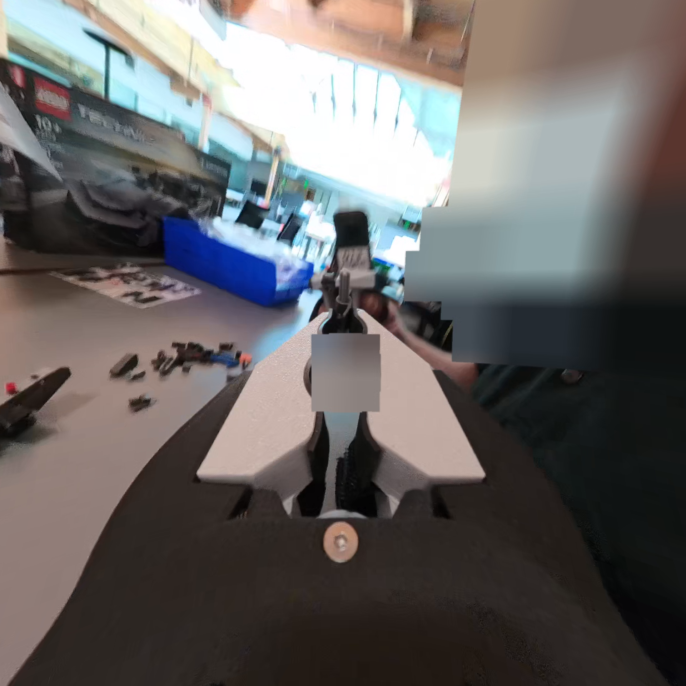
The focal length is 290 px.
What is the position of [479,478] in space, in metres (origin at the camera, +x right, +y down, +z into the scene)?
(0.030, 0.030, 0.063)

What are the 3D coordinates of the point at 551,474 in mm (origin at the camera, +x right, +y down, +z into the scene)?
(149, 94, 206)

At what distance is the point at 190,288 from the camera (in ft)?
1.866

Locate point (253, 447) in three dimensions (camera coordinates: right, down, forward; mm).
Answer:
(-22, 25, 69)

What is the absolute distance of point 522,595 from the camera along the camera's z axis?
0.043 meters

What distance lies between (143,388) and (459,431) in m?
0.311

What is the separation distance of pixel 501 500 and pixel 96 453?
0.266 meters

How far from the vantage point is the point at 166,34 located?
196.46 inches

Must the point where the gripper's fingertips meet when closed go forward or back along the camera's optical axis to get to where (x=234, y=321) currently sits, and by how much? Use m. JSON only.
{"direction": "forward", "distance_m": 0.348}

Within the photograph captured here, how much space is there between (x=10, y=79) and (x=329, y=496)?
68.9 cm

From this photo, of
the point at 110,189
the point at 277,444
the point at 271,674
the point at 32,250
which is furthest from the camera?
the point at 110,189

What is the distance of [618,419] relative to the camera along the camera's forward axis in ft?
0.616

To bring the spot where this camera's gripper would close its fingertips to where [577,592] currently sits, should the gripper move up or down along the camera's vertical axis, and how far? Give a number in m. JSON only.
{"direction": "down", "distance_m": 0.056}

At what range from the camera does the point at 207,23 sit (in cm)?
335.9

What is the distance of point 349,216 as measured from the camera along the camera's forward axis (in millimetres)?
345

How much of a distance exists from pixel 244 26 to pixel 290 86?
1406 millimetres

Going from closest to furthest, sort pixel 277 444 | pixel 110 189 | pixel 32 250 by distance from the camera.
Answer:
pixel 277 444 < pixel 32 250 < pixel 110 189

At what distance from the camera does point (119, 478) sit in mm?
201

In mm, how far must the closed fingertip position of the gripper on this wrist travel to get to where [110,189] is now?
637

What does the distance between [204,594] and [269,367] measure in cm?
6.0

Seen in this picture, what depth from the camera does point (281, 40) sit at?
12.184ft

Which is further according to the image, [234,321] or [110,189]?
[110,189]

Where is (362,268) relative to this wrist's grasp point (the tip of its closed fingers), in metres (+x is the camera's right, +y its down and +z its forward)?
(0.025, -0.081, 0.220)

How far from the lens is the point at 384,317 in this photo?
1.006 feet

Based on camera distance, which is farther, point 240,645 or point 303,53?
point 303,53

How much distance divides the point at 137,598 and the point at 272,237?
416.6 centimetres

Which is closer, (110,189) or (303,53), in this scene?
(110,189)
